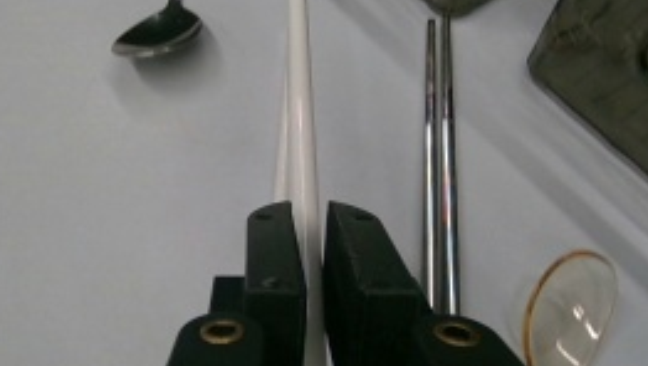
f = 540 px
(1) How distant is the surface at (60, 159) from the surface at (132, 137) (cm)? Return JSON.
Solution: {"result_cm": 2.9}
(2) The surface at (431, 176) to the surface at (416, 216), how far (cm)? Return JSON.
Solution: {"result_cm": 1.7}
(3) How distant is the surface at (535, 243) from the surface at (231, 359) (cm)? Return JSON.
Solution: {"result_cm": 14.4}
(4) Is the surface at (369, 72) or the surface at (416, 216) the nearer one? Return JSON.
Solution: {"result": "surface at (416, 216)"}
(5) Tell me the distance from the viewpoint to the surface at (231, 359). (in cm) Return JSON.
Solution: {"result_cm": 6.0}
(6) How far off is the surface at (431, 176) from whoever took this picture (cm)? Return JSON.
Solution: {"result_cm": 19.3}
